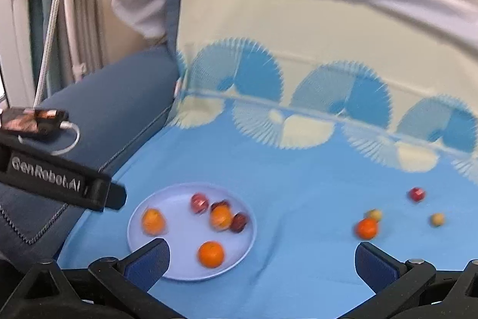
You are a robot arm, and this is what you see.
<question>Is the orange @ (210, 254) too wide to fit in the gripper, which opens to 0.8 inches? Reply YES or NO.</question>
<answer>YES</answer>
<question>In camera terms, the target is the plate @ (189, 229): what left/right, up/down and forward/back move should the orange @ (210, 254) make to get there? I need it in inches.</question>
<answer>left: 1.8; up: 0.9; forward: 2.5</answer>
